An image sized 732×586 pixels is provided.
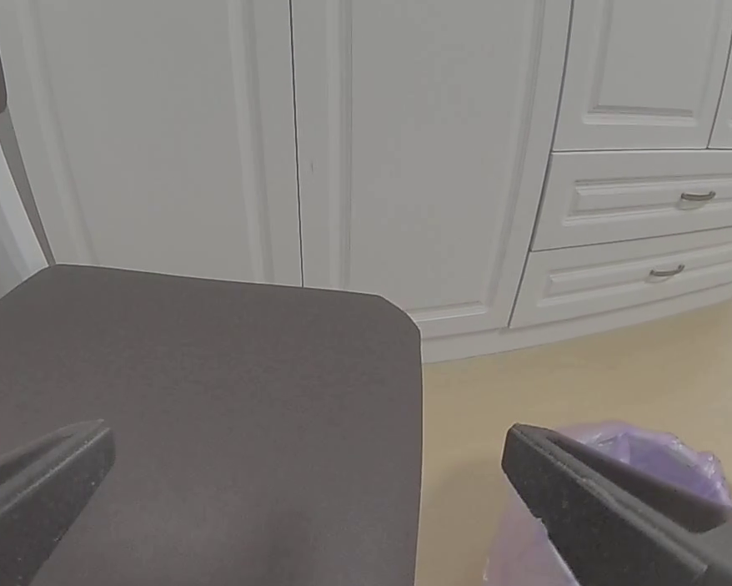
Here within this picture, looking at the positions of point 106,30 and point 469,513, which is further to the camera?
point 469,513

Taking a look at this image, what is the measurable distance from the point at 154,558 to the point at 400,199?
1.824ft

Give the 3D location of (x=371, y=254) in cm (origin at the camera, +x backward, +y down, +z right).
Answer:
(-69.1, -6.1, 0.9)

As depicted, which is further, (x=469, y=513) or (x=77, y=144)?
(x=469, y=513)

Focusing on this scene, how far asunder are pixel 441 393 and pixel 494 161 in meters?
0.444

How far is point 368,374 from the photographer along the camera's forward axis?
0.284 m

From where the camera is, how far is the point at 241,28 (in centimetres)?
44.3

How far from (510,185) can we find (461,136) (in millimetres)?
128

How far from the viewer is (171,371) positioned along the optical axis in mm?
271

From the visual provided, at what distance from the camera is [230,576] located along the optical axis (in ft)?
0.575

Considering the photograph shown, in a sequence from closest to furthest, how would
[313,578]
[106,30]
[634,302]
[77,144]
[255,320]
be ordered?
1. [313,578]
2. [255,320]
3. [106,30]
4. [77,144]
5. [634,302]

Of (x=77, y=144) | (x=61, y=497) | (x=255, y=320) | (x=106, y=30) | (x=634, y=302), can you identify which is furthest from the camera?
(x=634, y=302)

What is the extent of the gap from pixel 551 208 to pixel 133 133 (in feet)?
2.174

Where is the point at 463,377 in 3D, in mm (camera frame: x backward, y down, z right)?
(-875, 171, 197)

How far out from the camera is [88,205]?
53.6cm

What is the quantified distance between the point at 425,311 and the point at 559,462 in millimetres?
723

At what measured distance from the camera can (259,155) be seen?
551 mm

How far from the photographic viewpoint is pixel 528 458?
3.58 inches

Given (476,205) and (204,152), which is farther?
(476,205)

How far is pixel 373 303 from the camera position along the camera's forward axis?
0.348 meters

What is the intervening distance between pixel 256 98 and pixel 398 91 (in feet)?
0.625

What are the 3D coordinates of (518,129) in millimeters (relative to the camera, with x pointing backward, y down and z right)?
(-609, -237, 234)

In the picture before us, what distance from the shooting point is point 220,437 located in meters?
0.235
